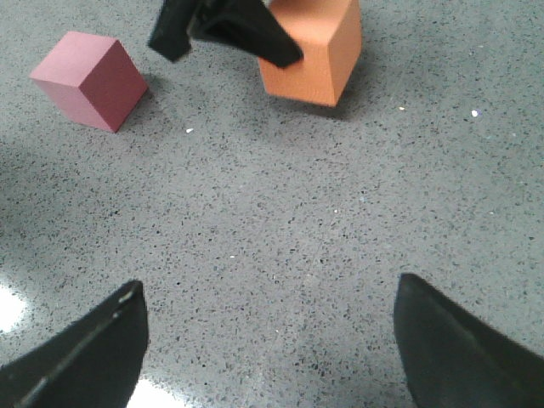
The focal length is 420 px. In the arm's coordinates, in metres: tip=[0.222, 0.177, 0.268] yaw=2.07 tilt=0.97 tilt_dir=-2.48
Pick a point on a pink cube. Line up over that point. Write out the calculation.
Pink cube: pixel (87, 74)
Going straight down, the gripper lands at: (342, 396)
Offset right in the image ~ -0.173 m
Offset up in the image ~ 0.237 m
Image right, in the arm's axes = (cos(yaw), sin(yaw)) = (cos(2.07), sin(2.07)) = (-0.479, 0.878)
Image up, in the arm's axes = (-sin(yaw), cos(yaw)) = (-0.878, -0.479)
Move = offset right * image right + offset up * image up = -0.173 * (-0.479, 0.878) + 0.237 * (-0.878, -0.479) = (-0.125, -0.265) m
New position = tip + move = (0.222, 0.177) + (-0.125, -0.265) = (0.097, -0.088) m
Length of the move = sqrt((-0.125)**2 + (-0.265)**2) = 0.293 m
Lined up to begin with (within 0.02 m)? 0.293 >= 0.02, so no
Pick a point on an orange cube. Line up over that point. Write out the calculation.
Orange cube: pixel (324, 27)
Going straight down, the gripper lands at: (342, 396)
Offset right in the image ~ 0.020 m, after correcting for the viewing angle (in raw pixels, the point is left of the landing spot)
Offset up in the image ~ 0.206 m
Image right, in the arm's axes = (cos(yaw), sin(yaw)) = (cos(2.07), sin(2.07)) = (-0.479, 0.878)
Image up, in the arm's axes = (-sin(yaw), cos(yaw)) = (-0.878, -0.479)
Move = offset right * image right + offset up * image up = 0.020 * (-0.479, 0.878) + 0.206 * (-0.878, -0.479) = (-0.190, -0.081) m
New position = tip + move = (0.222, 0.177) + (-0.190, -0.081) = (0.032, 0.096) m
Length of the move = sqrt((-0.190)**2 + (-0.081)**2) = 0.207 m
Lined up to begin with (within 0.02 m)? 0.207 >= 0.02, so no
